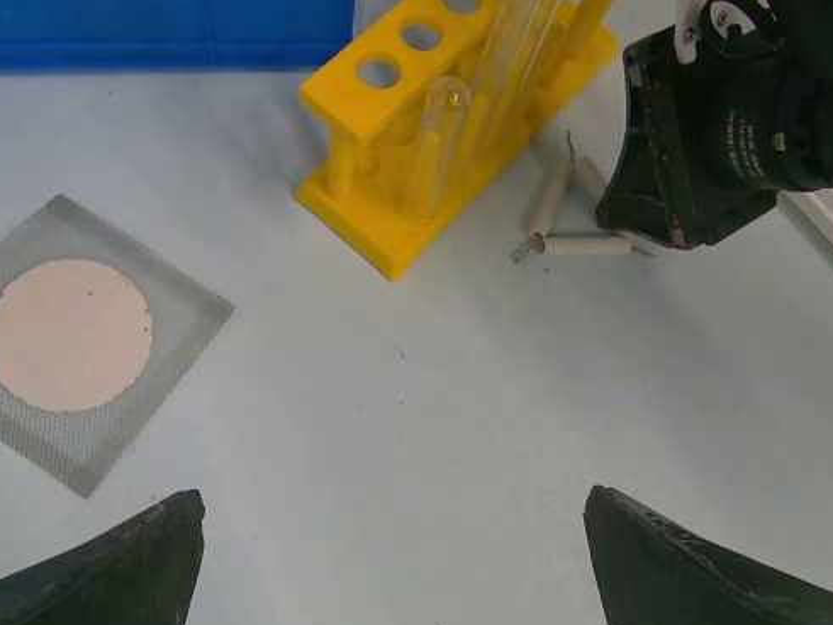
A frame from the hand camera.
Straight-line distance, gripper fingertips to the yellow holed rack located at column 357, row 191? No need to be exact.
Answer:
Straight-line range from the fingertips to the yellow holed rack located at column 357, row 191: 27 cm.
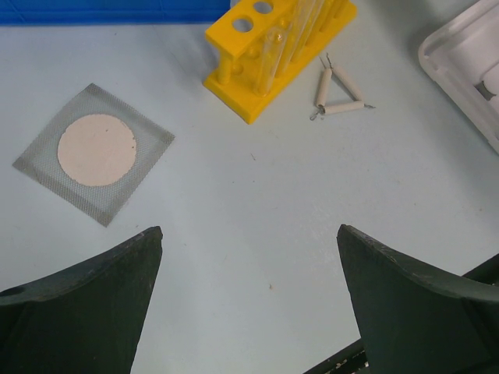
Straight-line distance, gripper fingertips to the yellow holed rack located at column 231, row 81? No need to be exact.
Answer:
Straight-line range from the fingertips to the yellow holed rack located at column 231, row 81: 27 cm.
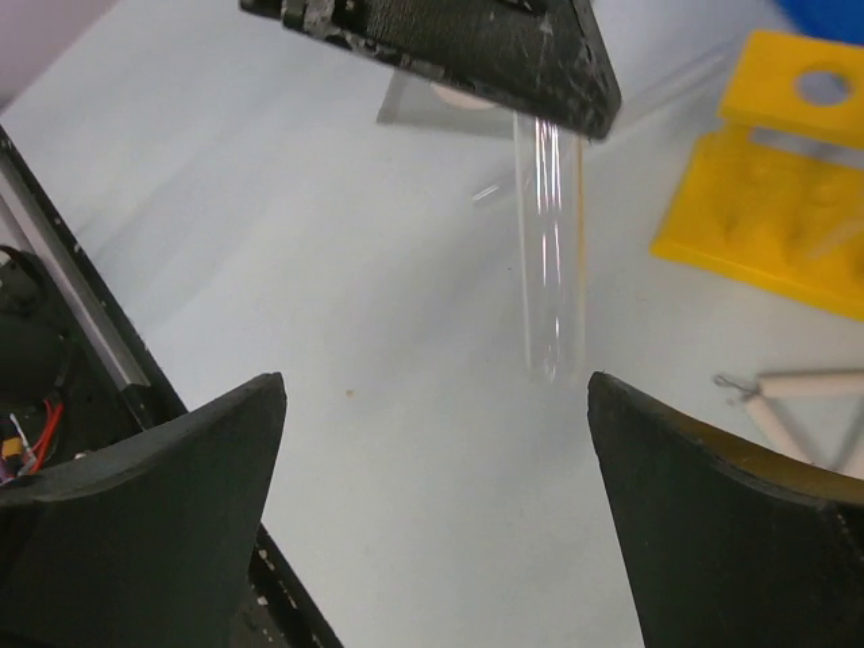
Straight-line distance, gripper fingertips to the yellow holed rack located at column 766, row 216? No need to be exact.
Answer:
Straight-line range from the fingertips to the yellow holed rack located at column 766, row 216: 23 cm.
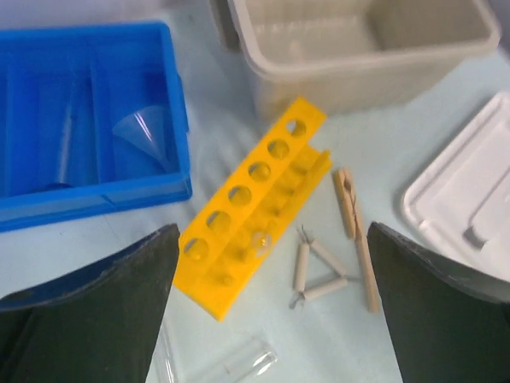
Straight-line distance, gripper fingertips to the white lid located at column 476, row 203? No need to be exact.
Answer:
Straight-line range from the fingertips to the white lid located at column 476, row 203: 41 cm.
